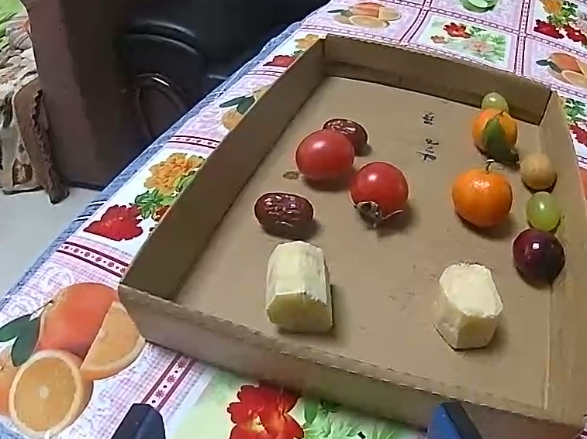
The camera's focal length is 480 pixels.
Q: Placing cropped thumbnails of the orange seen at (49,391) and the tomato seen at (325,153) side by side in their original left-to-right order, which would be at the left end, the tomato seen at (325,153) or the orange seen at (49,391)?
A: the orange
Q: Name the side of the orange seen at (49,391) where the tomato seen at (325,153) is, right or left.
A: right
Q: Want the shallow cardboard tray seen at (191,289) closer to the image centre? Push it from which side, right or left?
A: left
